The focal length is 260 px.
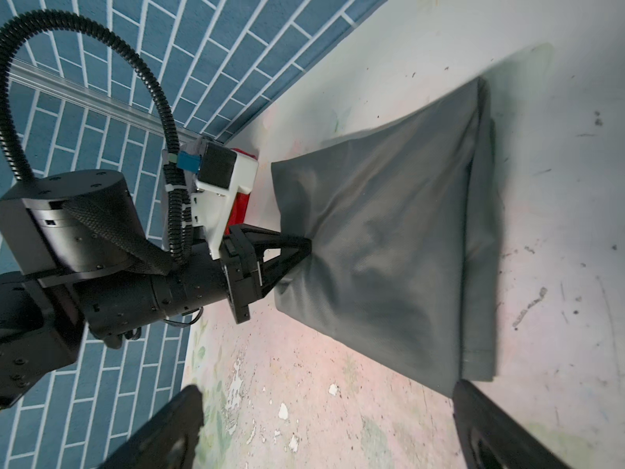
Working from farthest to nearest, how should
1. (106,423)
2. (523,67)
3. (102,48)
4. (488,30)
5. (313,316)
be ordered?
(106,423) > (102,48) > (313,316) > (488,30) > (523,67)

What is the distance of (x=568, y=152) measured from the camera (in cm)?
15.1

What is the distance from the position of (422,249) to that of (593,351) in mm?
104

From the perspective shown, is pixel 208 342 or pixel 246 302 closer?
pixel 246 302

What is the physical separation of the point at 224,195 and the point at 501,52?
233 millimetres

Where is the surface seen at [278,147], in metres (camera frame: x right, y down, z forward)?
(-0.058, -0.140, 0.466)

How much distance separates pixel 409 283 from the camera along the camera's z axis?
20.4cm

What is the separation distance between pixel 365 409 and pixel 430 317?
0.10 metres

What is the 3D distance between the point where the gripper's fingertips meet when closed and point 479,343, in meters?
0.13

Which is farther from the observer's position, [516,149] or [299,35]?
[299,35]

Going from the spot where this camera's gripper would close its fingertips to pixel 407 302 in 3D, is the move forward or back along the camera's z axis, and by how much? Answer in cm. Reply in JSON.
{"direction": "forward", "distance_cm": 11.1}

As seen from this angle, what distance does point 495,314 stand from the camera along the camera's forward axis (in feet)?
0.53

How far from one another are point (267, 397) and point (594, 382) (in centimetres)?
34.0

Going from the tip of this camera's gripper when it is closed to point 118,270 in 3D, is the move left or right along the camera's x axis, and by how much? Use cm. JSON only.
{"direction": "left", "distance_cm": 13.4}

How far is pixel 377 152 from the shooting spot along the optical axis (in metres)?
0.26

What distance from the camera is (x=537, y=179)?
0.16 metres

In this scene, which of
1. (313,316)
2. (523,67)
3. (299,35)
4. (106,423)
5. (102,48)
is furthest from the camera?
(106,423)

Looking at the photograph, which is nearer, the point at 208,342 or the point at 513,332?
the point at 513,332

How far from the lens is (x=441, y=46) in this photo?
0.776 ft

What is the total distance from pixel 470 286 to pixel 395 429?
0.12 m

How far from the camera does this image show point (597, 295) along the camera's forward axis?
0.425 feet

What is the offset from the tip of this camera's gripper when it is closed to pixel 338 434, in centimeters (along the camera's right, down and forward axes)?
(2.3, 12.7, 15.5)

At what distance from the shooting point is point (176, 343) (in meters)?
0.74

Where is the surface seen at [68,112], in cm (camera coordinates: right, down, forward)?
(-56.0, -26.2, 64.2)

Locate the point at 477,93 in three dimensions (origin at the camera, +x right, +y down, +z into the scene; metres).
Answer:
(0.122, -0.097, 0.194)

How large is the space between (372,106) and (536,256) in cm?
21.3

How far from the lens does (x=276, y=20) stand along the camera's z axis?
1.310ft
